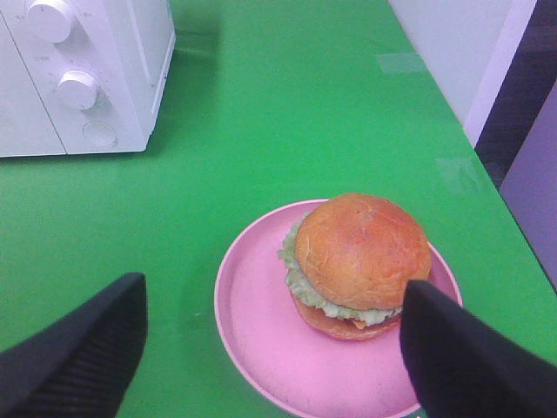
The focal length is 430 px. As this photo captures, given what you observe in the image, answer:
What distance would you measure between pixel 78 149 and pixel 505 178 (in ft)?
3.610

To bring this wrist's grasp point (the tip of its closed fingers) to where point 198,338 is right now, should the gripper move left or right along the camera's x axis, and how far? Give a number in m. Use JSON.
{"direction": "left", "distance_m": 0.069}

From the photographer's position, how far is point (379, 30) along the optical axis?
739 mm

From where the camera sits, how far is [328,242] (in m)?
0.325

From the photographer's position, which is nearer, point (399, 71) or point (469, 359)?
point (469, 359)

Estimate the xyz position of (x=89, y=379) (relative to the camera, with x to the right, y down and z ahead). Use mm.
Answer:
(-35, 34, 81)

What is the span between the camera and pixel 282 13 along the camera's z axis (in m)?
0.787

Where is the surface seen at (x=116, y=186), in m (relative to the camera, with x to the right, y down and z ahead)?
(-0.185, -0.007, 0.496)

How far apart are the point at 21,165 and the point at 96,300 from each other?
1.666ft

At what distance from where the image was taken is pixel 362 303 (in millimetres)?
321

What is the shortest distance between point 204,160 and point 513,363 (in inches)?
18.47

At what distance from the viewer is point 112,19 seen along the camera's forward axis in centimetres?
41.4

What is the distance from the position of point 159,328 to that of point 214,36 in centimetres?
52.0

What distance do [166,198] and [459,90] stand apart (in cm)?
39.2

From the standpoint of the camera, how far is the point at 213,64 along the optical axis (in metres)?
0.671

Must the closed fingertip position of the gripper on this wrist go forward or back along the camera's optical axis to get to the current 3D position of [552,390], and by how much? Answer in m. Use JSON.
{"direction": "back", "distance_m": 0.051}

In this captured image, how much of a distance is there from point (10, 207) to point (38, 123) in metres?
0.097

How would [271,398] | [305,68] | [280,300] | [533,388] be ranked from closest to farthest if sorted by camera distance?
[533,388]
[271,398]
[280,300]
[305,68]

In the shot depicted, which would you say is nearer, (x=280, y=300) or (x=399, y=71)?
(x=280, y=300)

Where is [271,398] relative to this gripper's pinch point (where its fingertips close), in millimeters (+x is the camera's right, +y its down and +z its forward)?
(-6, 118, 198)

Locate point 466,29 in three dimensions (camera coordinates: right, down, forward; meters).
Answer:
(0.230, -0.201, 0.540)

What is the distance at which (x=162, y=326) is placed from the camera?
38.0cm

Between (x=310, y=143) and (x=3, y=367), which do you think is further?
(x=310, y=143)

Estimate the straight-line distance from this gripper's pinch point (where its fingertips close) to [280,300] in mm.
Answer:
280

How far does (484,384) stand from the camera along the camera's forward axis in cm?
8.1

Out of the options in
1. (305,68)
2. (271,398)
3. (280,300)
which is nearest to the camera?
(271,398)

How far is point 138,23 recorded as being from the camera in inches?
19.20
